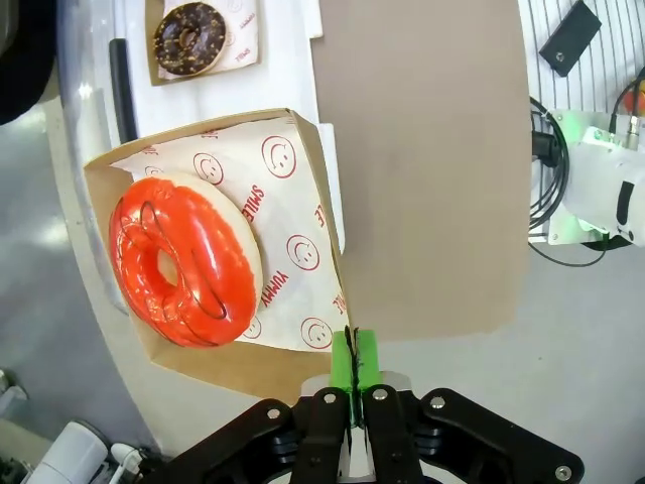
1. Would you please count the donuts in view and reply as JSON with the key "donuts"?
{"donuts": 2}
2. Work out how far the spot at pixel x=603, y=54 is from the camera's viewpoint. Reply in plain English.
The camera is 44.1 centimeters from the spot at pixel x=603, y=54.
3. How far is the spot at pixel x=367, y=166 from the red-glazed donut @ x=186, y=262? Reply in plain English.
Straight line: 31.6 centimeters.
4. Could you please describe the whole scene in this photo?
The photo looks down on a work surface with two glazed ring-shaped pastries in cardboard boxes lined with printed paper, one red-orange and one dark brown. A black gripper with green fingertips reaches in from the bottom edge, next to the larger box. There is a flat brown sheet in the middle, and cables and a white device are on the right.
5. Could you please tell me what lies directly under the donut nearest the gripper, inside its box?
A sheet of white paper printed with red smiley faces and words lies under it.
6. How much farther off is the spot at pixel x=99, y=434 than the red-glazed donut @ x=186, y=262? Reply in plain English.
Roughly 198.7 centimeters.
